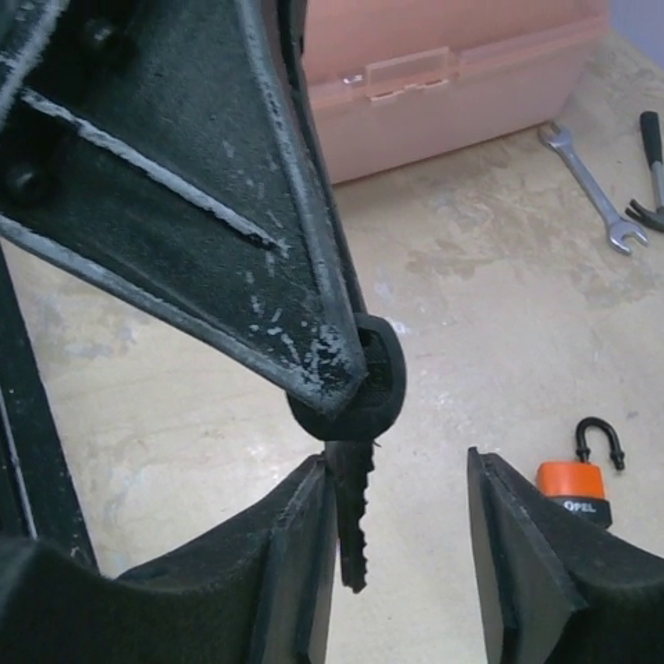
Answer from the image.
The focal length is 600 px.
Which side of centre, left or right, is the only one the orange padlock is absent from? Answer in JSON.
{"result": "left"}
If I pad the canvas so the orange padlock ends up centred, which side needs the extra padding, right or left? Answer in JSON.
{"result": "right"}
